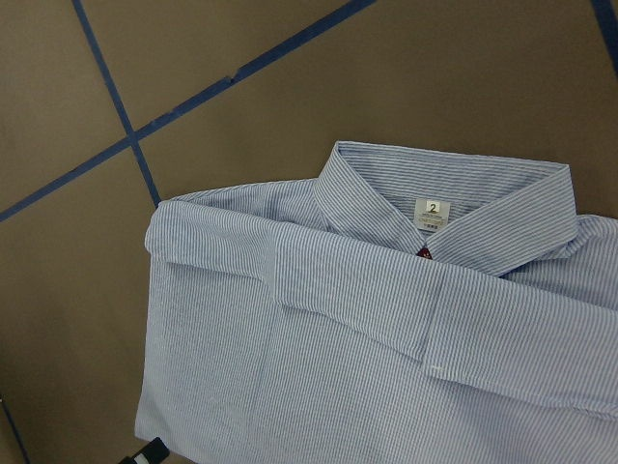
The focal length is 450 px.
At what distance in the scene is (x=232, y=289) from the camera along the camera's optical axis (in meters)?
0.410

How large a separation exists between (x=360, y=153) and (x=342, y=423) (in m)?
0.229

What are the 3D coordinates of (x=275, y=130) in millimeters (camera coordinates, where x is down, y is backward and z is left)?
(-84, -374, 29)

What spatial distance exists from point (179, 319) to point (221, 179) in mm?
145

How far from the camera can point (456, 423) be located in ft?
1.139

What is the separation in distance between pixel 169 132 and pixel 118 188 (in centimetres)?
8.8

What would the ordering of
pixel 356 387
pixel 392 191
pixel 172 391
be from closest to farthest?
1. pixel 392 191
2. pixel 356 387
3. pixel 172 391

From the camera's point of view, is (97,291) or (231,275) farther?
(97,291)

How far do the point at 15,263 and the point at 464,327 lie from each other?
1.681ft

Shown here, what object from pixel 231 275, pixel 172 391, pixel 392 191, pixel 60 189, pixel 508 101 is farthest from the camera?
pixel 60 189

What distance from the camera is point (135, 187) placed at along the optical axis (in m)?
0.444

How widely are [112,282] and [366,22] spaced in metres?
0.361

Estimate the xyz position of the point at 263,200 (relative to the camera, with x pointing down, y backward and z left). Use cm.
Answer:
(-2.6, -38.5, 4.1)

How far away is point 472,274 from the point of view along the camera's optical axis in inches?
12.62

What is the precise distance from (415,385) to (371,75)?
243mm

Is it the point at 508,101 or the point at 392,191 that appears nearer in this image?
the point at 508,101

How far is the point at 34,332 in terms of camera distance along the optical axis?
1.789 feet

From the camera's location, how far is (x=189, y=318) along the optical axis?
430 mm

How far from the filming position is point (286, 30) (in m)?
0.355

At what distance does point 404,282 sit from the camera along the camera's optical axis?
0.344 metres

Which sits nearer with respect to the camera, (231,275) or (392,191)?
(392,191)

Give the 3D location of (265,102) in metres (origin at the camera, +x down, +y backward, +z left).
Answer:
(-0.106, -0.373, 0.038)

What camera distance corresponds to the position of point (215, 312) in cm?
41.8
